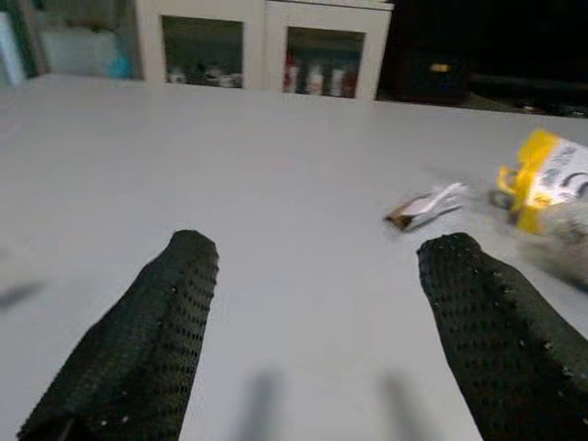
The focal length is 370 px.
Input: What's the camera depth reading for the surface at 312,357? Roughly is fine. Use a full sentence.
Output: The depth of the surface at 312,357 is 20 cm.
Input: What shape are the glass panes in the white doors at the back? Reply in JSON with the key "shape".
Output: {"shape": "rectangular"}
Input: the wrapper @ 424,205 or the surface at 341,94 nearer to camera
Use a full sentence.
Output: Between the wrapper @ 424,205 and the surface at 341,94, the lens is nearest to the wrapper @ 424,205.
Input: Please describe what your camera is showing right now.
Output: A pale tabletop with a small crumpled piece of packaging and some yellow and white packaging on it, seen between two gripper fingers, with a cabinet in the background.
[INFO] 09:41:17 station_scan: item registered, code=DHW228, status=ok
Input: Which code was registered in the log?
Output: DHW228
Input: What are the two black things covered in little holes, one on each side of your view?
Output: They are the fingers of your gripper.
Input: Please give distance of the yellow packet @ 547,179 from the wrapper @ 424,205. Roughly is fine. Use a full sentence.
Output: The distance from the yellow packet @ 547,179 to the wrapper @ 424,205 is 14 cm.
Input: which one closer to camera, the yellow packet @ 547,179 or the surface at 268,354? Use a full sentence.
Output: Between the yellow packet @ 547,179 and the surface at 268,354, the one that comes first in depth is the surface at 268,354.
